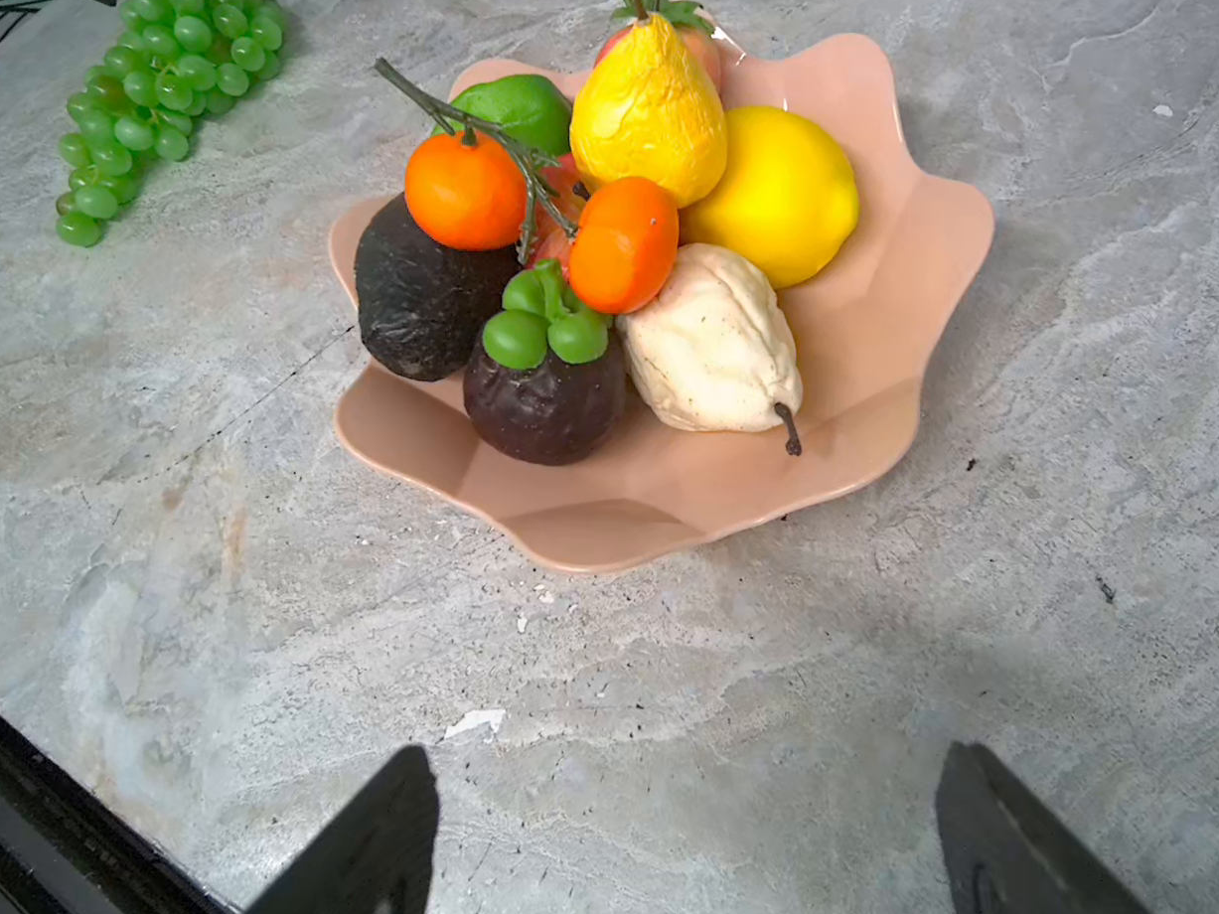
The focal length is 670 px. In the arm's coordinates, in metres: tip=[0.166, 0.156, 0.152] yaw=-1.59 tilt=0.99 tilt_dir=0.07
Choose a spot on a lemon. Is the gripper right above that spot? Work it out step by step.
Lemon: pixel (780, 207)
Spot straight below the gripper: (736, 795)
Error right in the image ~ 0.029 m
Error up in the image ~ 0.180 m
Image right, in the arm's axes = (cos(yaw), sin(yaw)) = (cos(-1.59), sin(-1.59)) = (-0.019, -1.000)
Image up, in the arm's axes = (-sin(yaw), cos(yaw)) = (1.000, -0.019)
Move = error right * image right + error up * image up = 0.029 * (-0.019, -1.000) + 0.180 * (1.000, -0.019) = (0.179, -0.032) m
New position = tip + move = (0.166, 0.156) + (0.179, -0.032) = (0.345, 0.124) m
Distance to move = sqrt(0.179**2 + (-0.032)**2) = 0.182 m
Lined up (within 0.02 m)? 0.182 >= 0.02, so no
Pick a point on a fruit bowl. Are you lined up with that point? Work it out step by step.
Fruit bowl: pixel (674, 489)
Spot straight below the gripper: (736, 795)
Error right in the image ~ -0.017 m
Error up in the image ~ 0.091 m
Image right, in the arm's axes = (cos(yaw), sin(yaw)) = (cos(-1.59), sin(-1.59)) = (-0.019, -1.000)
Image up, in the arm's axes = (-sin(yaw), cos(yaw)) = (1.000, -0.019)
Move = error right * image right + error up * image up = -0.017 * (-0.019, -1.000) + 0.091 * (1.000, -0.019) = (0.091, 0.015) m
New position = tip + move = (0.166, 0.156) + (0.091, 0.015) = (0.257, 0.171) m
Distance to move = sqrt(0.091**2 + 0.015**2) = 0.092 m
Lined up (within 0.02 m)? 0.092 >= 0.02, so no
